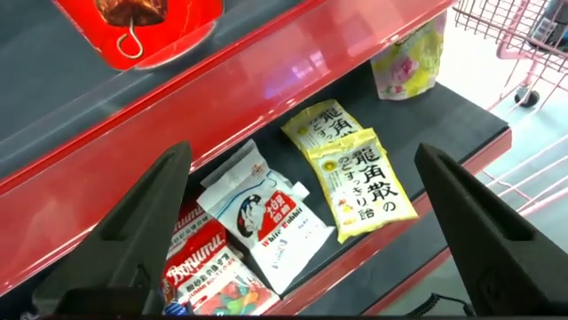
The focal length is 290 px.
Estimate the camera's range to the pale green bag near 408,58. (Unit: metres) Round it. Around 0.56 m.
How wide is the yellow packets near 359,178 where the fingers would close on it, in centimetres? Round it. Around 12 cm.
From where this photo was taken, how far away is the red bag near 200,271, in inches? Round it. Around 19 in.
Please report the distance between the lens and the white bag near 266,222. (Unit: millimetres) Around 500 mm.
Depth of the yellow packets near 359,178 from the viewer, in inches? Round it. Around 20 in.
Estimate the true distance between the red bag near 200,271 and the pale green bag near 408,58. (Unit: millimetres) Around 545 mm.
